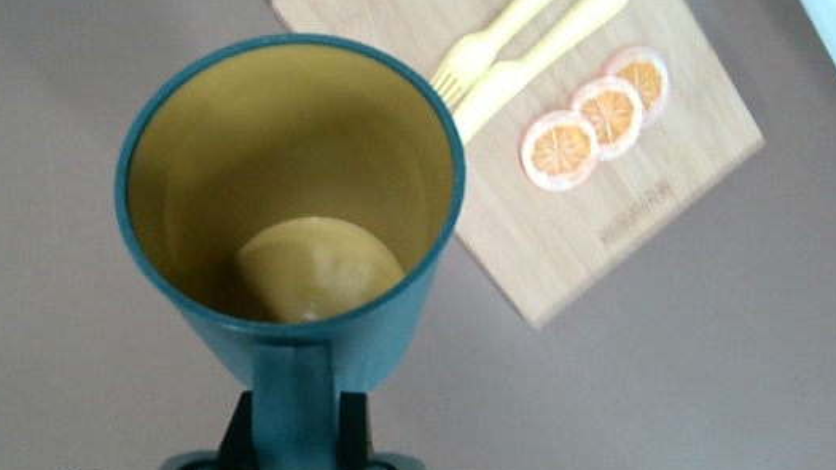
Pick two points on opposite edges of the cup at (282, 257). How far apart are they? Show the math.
Actual span ≈ 7.1 cm
Edge pixels: (185, 316), (462, 149)
Span in the image = √((462 - 185)² + (316 - 149)²) = 323 px
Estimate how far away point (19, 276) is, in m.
0.454
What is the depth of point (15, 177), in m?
0.436
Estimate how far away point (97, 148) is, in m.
0.439
